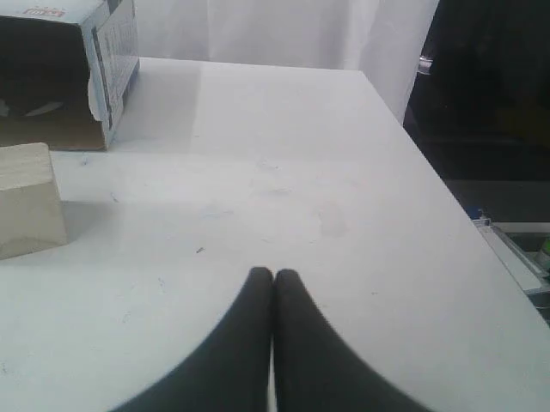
- the cube at 27,202 along-axis offset from the gripper tips (millimeters): 185
- end effector lateral offset to the cube at 27,202 (millimeters): 174 to the left
